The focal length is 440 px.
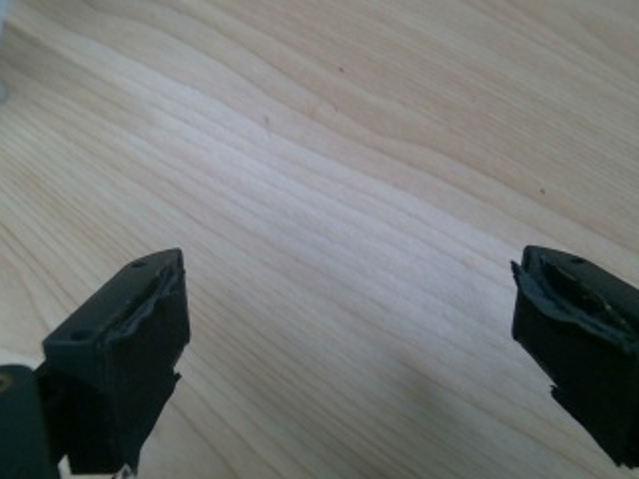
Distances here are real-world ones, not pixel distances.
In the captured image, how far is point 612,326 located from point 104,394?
0.077 metres

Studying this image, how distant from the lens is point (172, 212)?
0.473 feet

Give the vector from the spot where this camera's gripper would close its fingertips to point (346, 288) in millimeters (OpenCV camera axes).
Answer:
(1, 9, 24)

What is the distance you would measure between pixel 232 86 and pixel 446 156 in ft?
0.285

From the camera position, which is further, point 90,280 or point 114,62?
point 114,62

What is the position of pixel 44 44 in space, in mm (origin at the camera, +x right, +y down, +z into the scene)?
(-111, -79, 173)

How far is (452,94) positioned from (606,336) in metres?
0.132

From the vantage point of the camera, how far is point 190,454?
4.47 inches

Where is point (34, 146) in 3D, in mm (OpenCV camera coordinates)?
(-101, -33, 152)

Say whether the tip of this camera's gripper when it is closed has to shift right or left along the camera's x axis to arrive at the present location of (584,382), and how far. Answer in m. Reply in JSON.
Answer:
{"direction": "right", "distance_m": 0.037}

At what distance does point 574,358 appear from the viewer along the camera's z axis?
7.4 cm

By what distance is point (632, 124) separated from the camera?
6.93 inches

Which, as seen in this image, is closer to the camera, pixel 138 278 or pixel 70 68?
pixel 138 278

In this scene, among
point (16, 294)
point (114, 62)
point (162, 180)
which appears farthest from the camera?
point (114, 62)

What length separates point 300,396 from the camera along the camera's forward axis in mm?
122

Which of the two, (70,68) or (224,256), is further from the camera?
(70,68)

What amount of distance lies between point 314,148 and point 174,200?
0.174ft

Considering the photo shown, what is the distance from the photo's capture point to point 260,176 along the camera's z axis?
0.153 m

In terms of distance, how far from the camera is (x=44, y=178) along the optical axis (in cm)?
14.6

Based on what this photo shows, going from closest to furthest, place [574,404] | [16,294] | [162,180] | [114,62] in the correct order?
[574,404] → [16,294] → [162,180] → [114,62]

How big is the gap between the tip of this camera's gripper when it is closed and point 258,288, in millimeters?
36

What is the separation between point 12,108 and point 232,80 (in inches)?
3.21

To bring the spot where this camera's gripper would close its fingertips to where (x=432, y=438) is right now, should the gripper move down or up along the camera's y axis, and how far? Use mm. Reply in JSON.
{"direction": "down", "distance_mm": 48}

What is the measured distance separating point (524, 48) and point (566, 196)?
0.249 ft

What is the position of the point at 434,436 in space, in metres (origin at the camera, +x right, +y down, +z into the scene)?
(0.032, 0.054, 0.119)

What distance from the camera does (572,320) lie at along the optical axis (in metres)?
0.074

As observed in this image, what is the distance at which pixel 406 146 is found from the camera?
16.3 cm
